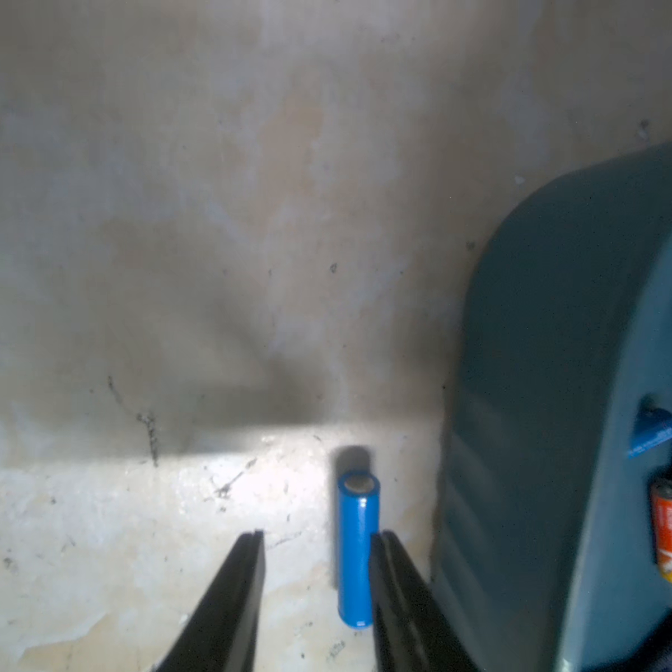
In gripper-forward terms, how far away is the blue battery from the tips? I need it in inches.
0.6 inches
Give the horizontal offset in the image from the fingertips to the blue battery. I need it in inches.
right by 0.3 inches
